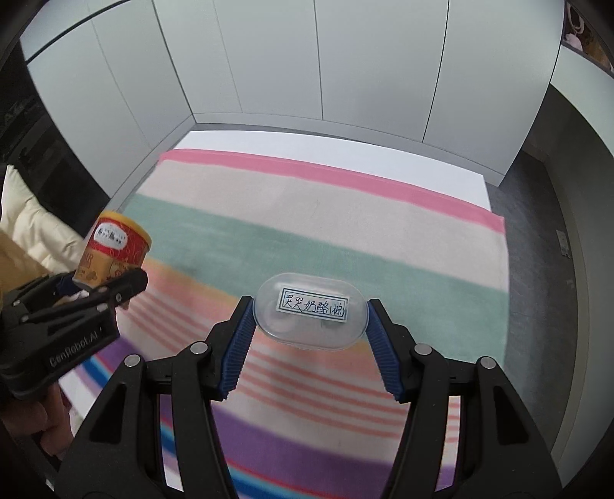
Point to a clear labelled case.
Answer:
(312, 317)

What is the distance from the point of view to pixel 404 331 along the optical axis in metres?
0.09

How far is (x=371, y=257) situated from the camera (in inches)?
9.22

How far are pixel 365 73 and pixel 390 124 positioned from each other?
0.25 metres

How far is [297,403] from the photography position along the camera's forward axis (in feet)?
0.55

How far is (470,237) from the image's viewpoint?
234mm

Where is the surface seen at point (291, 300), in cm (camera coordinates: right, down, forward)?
(-0.8, 2.8, 11.2)

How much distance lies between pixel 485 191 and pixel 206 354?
0.37m

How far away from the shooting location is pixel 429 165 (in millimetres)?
297

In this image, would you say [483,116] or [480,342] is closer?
[480,342]

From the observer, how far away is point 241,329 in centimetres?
9.2

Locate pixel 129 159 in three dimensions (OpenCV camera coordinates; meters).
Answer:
(-0.976, -0.449, 0.960)

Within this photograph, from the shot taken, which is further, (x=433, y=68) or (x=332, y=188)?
(x=433, y=68)

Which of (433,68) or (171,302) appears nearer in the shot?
(171,302)

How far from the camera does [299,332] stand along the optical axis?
0.354 feet

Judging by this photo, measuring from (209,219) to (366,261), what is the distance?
19.3 centimetres

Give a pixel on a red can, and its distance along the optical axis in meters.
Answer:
(115, 250), 0.130 meters

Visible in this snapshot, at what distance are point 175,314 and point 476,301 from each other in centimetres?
31.9

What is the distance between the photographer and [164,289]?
0.23 m
